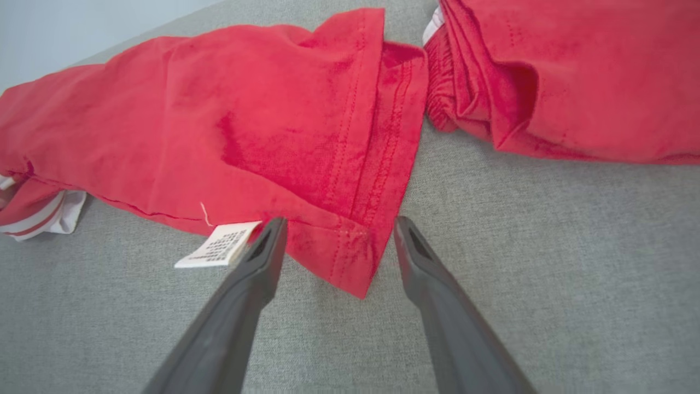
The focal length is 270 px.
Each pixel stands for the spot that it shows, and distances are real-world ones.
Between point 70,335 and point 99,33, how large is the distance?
23.35 inches

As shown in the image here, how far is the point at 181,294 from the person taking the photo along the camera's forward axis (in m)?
0.154

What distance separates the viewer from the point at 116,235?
7.04 inches

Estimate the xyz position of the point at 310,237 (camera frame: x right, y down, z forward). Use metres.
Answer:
(-0.018, 0.020, 0.126)

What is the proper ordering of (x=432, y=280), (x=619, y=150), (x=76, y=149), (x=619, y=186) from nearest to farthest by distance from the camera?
(x=432, y=280), (x=619, y=150), (x=619, y=186), (x=76, y=149)

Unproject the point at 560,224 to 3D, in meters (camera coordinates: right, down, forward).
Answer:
(0.100, 0.014, 0.125)

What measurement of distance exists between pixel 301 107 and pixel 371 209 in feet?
0.238

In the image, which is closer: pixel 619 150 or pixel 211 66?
pixel 619 150

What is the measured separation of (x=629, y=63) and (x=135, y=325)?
284mm

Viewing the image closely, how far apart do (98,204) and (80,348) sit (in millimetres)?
97

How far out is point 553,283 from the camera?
4.70 inches

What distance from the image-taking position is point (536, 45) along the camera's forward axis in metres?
0.112

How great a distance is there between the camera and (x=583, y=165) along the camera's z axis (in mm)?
130

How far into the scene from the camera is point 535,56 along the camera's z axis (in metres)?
0.111

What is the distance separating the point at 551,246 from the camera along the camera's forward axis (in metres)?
0.123

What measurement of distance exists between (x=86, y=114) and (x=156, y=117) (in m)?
0.059

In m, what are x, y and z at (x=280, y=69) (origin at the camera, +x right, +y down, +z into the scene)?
(-0.042, -0.078, 0.165)

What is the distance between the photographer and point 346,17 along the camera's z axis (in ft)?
0.545

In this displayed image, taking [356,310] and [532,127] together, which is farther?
[356,310]

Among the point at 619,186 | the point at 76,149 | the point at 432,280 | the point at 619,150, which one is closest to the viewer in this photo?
the point at 432,280

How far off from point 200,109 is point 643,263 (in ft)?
0.798

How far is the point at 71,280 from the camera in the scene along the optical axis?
0.583 feet

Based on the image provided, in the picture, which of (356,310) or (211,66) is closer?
(356,310)
